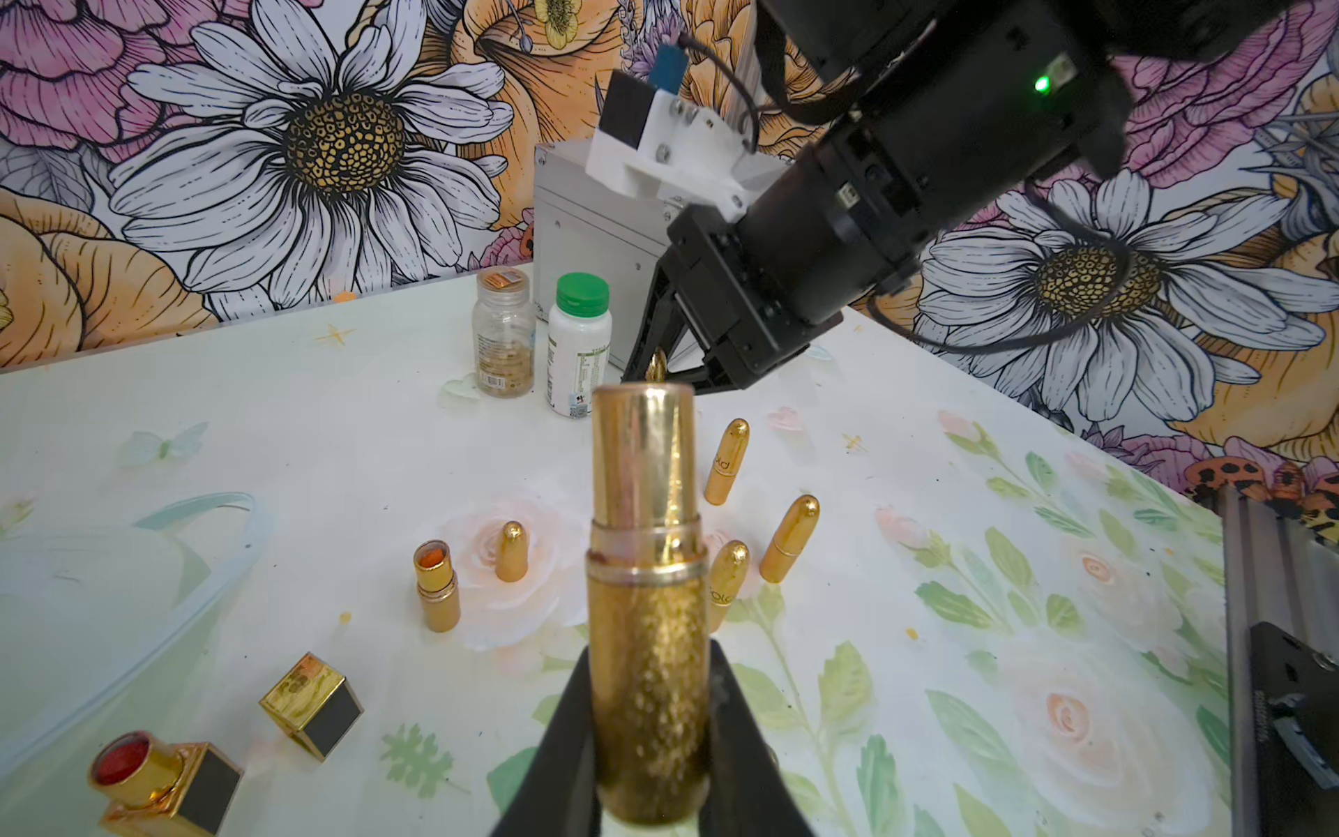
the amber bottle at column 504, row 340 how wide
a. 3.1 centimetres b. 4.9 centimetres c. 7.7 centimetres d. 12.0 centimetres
b
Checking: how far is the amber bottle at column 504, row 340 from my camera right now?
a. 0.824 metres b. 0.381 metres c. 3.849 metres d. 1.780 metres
b
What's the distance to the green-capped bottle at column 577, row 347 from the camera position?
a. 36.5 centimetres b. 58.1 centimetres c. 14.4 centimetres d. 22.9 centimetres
a
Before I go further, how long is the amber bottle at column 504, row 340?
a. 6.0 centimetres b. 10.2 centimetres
b
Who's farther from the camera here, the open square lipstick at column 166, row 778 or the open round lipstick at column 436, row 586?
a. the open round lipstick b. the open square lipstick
a
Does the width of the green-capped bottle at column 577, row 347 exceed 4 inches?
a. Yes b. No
b
